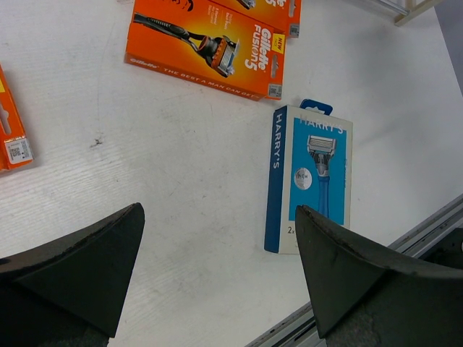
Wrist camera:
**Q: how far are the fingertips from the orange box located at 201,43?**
The distance from the fingertips to the orange box located at 201,43 is 0.255 meters.

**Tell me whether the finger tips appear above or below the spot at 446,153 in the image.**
In the image, the finger tips are below the spot at 446,153.

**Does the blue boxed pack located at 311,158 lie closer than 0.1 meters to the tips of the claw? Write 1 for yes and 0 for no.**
0

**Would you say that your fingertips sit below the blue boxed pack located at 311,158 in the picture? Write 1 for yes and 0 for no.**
1.

